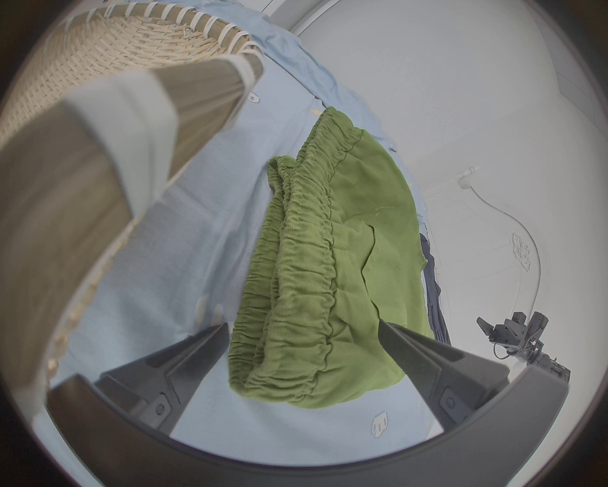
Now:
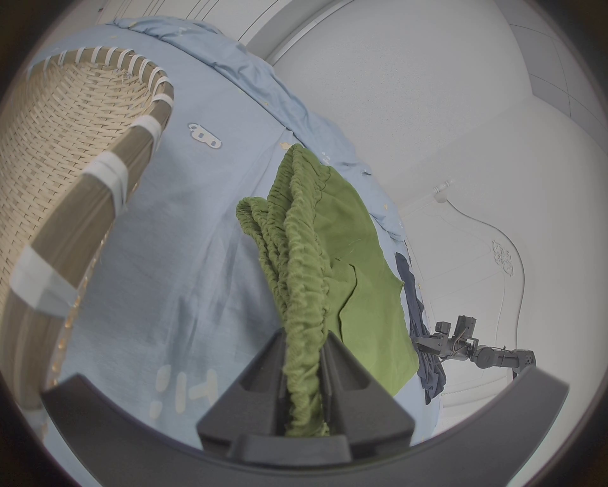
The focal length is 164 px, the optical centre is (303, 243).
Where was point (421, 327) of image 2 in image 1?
[437, 309]
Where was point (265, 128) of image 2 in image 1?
[296, 93]
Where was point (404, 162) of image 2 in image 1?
[429, 144]
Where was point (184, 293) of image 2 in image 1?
[231, 223]
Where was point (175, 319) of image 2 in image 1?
[221, 249]
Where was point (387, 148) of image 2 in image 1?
[412, 129]
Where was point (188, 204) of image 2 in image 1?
[234, 144]
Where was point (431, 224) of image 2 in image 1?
[453, 210]
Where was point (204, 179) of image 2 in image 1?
[247, 126]
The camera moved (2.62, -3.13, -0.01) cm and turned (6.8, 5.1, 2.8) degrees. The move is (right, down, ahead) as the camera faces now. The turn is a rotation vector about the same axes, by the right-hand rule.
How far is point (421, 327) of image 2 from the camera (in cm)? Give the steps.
In image 1: (437, 309)
Lens distortion: too large to triangulate
Depth by eye ~ 49.7 cm
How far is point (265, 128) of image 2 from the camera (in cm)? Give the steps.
In image 1: (296, 93)
Lens distortion: too large to triangulate
Depth by eye ~ 29.1 cm
